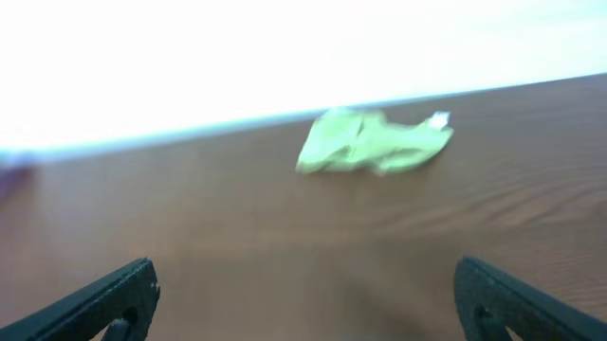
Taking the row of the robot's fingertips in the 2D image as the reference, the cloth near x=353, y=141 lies above it.
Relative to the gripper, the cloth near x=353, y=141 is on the right.
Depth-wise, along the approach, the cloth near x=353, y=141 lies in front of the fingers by 39.9 cm.
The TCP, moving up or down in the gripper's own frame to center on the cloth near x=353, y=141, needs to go 9.4 cm down.
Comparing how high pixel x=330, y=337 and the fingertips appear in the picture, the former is lower.
